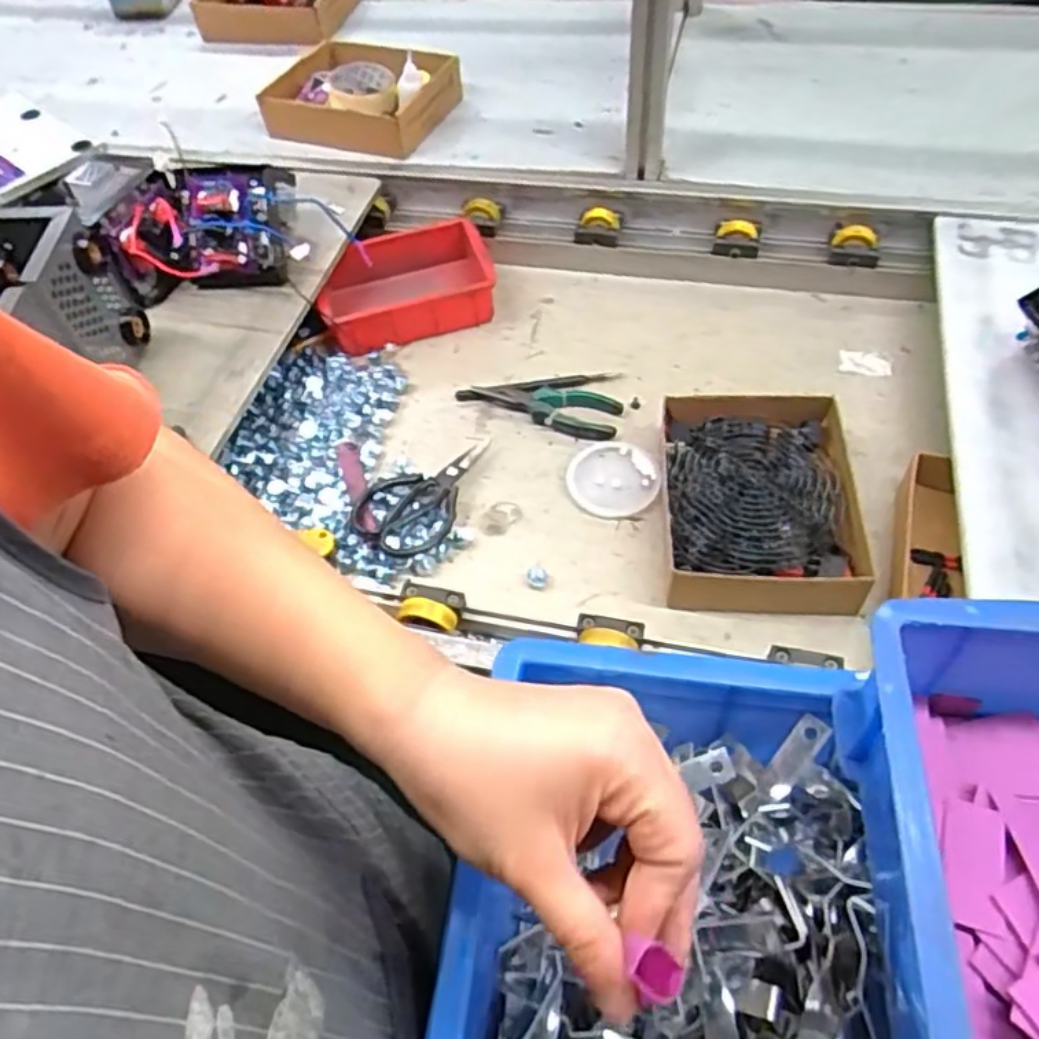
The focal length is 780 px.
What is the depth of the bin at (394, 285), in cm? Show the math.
Endpoints: (315, 307), (492, 262)
True span ≈ 21.3 cm
Span in pixels = sqrt((492 - 315)^2 + (307 - 262)^2) = 183 px
Depth = focal length * true span / span in pixels = 780 * 21.3 / 183 = 90.8 cm
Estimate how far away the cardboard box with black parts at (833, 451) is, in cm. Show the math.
Endpoints: (767, 396), (767, 614)
True span ≈ 19.7 cm
Span in pixels = 614 - 396 = 218 px
Depth = focal length * true span / span in pixels = 780 * 19.7 / 218 = 70.5 cm
